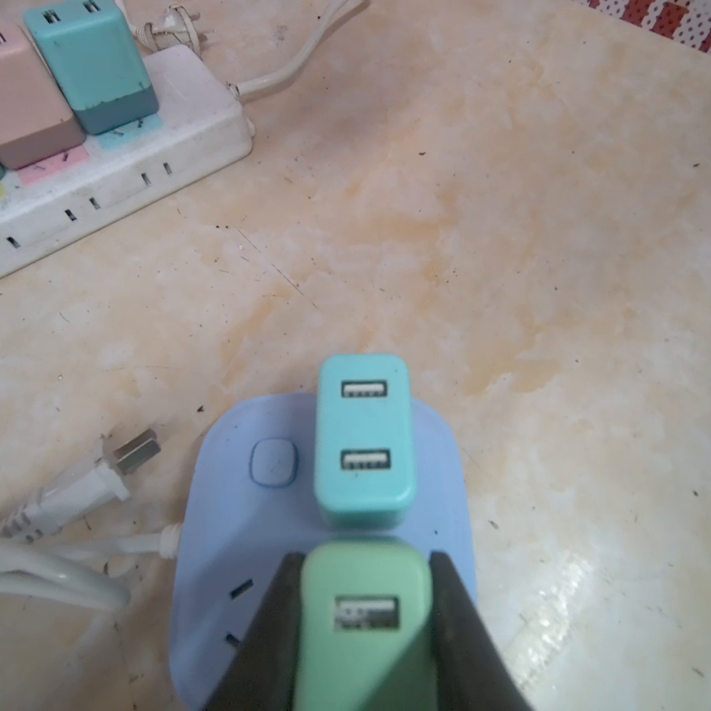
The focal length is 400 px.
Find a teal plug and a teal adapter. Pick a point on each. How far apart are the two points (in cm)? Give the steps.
Teal plug: at (367, 662), depth ≈ 7.2 cm
Teal adapter: at (363, 438), depth ≈ 10.3 cm
Offset across the image ≈ 3.1 cm
Depth offset = 10.3 - 7.2 = 3.1 cm
Total distance = √(offset across the image² + depth offset²) = √(3.1² + 3.1²) = 4.4 cm
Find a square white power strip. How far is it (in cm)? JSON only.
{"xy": [110, 181], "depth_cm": 21.1}
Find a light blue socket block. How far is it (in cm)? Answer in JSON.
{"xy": [248, 522], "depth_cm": 13.6}
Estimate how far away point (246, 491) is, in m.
0.140
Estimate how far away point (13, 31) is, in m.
0.178
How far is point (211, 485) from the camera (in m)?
0.141
